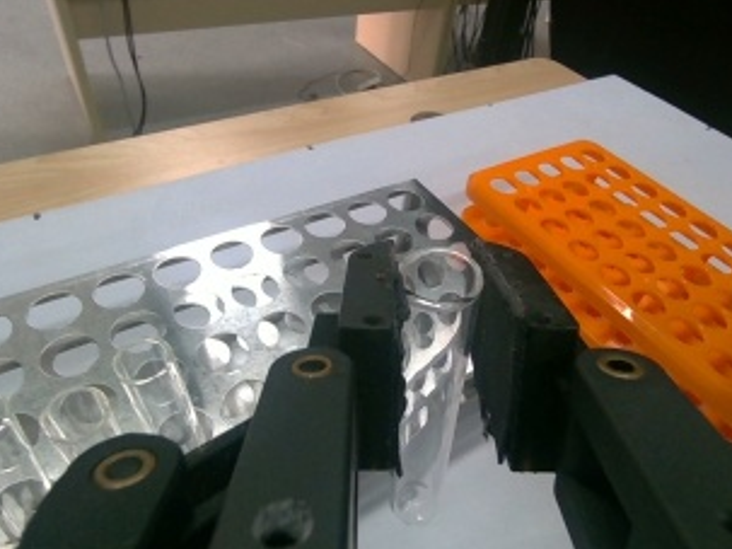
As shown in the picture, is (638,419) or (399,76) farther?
(399,76)

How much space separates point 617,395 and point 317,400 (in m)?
0.038

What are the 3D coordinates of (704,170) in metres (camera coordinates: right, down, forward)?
(0.307, -0.094, 0.466)

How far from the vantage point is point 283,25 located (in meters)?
2.367

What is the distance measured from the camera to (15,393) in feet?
0.568

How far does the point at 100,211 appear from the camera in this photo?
35.1 cm

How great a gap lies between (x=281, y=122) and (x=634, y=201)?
31.1 centimetres

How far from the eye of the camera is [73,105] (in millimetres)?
1746

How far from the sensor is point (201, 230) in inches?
13.61

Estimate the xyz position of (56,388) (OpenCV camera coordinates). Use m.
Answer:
(-0.103, 0.038, 0.176)

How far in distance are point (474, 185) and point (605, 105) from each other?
0.985ft

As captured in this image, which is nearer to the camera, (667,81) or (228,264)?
(228,264)

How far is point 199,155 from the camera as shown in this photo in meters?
0.440

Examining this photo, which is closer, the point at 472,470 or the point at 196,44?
the point at 472,470

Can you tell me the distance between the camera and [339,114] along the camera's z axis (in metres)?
0.511

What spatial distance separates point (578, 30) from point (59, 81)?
67.31 inches

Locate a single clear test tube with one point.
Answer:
[433,388]

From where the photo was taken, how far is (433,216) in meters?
0.262
